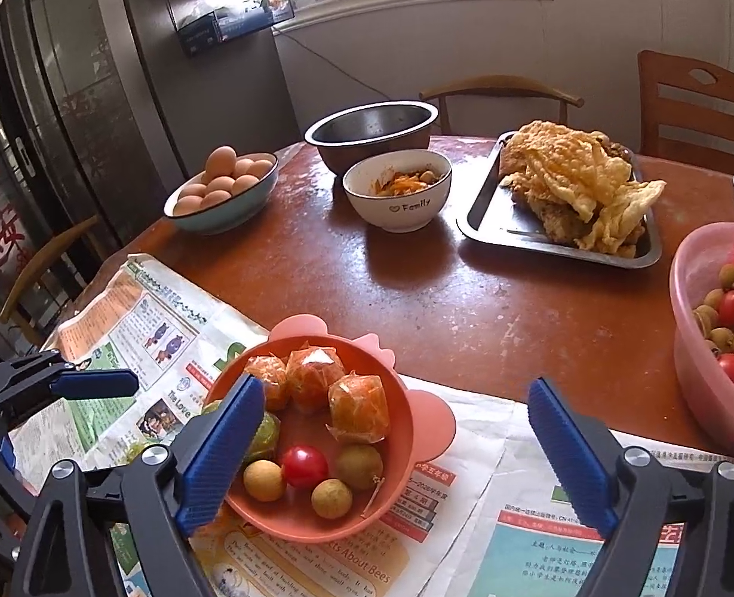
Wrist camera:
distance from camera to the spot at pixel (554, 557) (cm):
14
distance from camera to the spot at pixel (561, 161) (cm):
29
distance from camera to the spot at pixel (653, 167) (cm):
38
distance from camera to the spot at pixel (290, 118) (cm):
117
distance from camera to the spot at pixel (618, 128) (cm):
85
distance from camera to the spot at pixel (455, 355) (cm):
26
